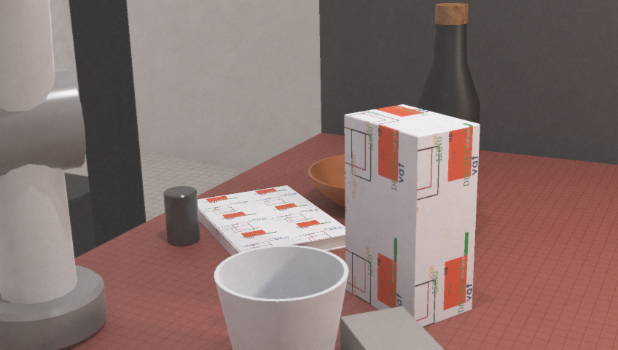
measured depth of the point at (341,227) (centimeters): 79
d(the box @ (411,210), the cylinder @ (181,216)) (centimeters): 28
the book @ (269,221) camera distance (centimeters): 81
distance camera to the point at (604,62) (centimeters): 101
